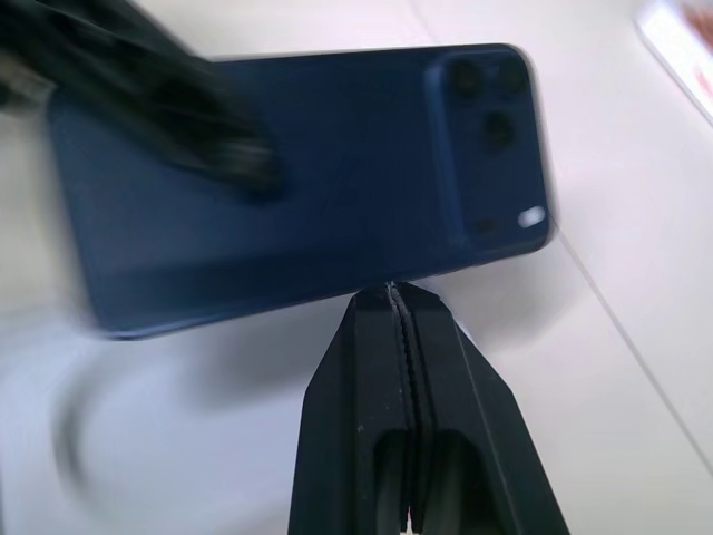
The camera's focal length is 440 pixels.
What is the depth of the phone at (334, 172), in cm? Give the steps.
Physical size: about 12.7 cm
Opposite edges: (69, 219), (540, 137)
Size in pixels = sqrt((540 - 69)^2 + (219 - 137)^2) = 478 px
Depth = focal length * physical size / size in pixels = 440 * 12.7 / 478 = 11.7 cm
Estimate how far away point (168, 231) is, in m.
0.098
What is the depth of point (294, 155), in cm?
10.7
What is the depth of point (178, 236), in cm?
9.8
